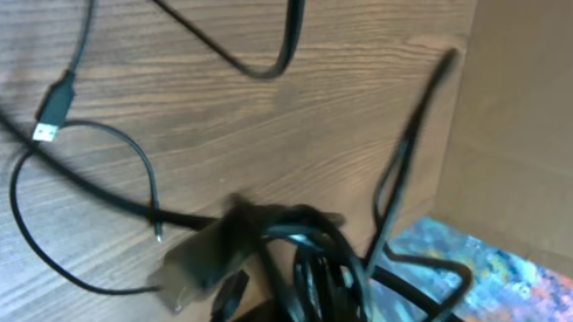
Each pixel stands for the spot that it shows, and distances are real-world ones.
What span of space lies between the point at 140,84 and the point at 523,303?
0.947 meters

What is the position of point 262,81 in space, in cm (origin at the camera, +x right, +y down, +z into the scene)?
(-2.6, -9.0, 44.1)

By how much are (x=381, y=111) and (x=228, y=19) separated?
1.095ft

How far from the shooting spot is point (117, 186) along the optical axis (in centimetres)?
36.3

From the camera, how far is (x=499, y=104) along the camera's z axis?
2.525 feet

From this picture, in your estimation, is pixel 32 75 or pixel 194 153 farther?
pixel 194 153

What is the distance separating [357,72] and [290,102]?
134 mm

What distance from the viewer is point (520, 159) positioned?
2.503ft

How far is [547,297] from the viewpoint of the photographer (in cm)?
80.4

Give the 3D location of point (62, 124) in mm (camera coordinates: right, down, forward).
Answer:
(-177, -28, 316)

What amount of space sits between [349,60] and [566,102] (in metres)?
0.463

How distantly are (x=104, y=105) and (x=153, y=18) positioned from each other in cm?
8.6

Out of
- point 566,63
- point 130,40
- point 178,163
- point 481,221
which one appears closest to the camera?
point 130,40

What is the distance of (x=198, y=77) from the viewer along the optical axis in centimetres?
38.5

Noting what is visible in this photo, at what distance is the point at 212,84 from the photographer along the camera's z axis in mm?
399

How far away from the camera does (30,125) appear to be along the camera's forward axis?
11.90 inches

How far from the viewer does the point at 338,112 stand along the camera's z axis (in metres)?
0.555

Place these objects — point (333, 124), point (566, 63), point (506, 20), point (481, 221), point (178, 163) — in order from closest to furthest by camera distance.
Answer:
1. point (178, 163)
2. point (333, 124)
3. point (566, 63)
4. point (506, 20)
5. point (481, 221)

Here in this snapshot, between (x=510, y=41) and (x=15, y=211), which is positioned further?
(x=510, y=41)

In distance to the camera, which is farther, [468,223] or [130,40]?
[468,223]

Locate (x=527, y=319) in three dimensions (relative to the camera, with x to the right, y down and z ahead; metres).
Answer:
(0.580, 0.379, 0.848)

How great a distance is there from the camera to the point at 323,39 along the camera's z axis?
19.17 inches

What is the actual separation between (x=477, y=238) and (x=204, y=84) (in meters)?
0.780
